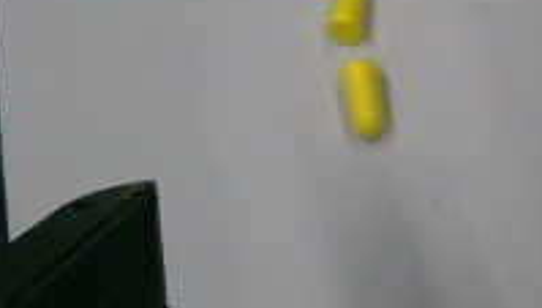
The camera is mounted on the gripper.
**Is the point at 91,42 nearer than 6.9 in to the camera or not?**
Nope.

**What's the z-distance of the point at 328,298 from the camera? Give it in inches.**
Its depth is about 6.8 in.

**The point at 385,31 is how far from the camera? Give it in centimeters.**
I'd estimate 20.4 cm.

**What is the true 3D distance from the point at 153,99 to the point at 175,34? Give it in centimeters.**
Looks like 2.7 cm.

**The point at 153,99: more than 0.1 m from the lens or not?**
Yep.

